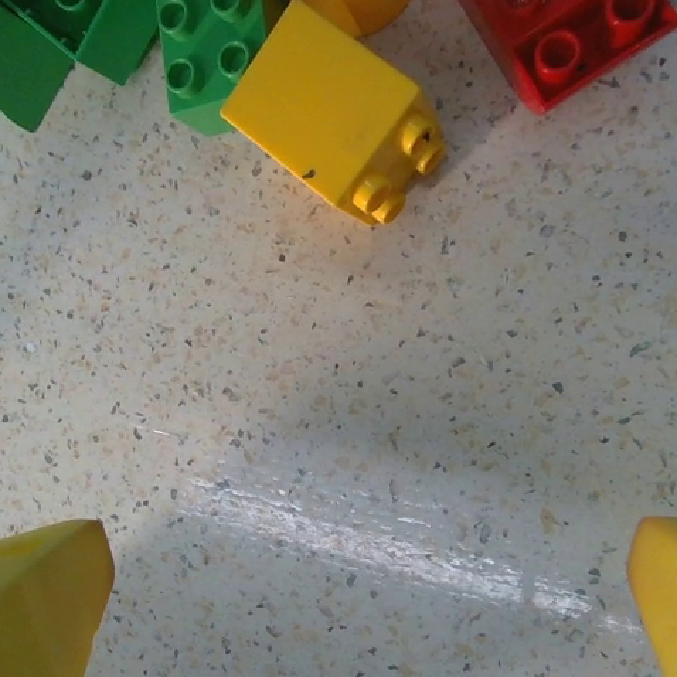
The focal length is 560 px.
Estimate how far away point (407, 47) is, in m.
0.149
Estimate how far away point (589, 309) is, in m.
0.138
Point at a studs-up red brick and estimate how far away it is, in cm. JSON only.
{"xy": [551, 46], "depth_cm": 11.9}
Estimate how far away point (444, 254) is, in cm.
14.8
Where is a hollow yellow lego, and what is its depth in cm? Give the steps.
Position in the image: (337, 116)
Edge pixels: (255, 59), (415, 174)
Apparent span = √((415 − 255)² + (174 − 59)²) = 197 px
Physical span ≈ 4.7 cm
Distance from the camera = focal length × physical span ÷ apparent span = 560 × 4.7 ÷ 197 = 13.4 cm
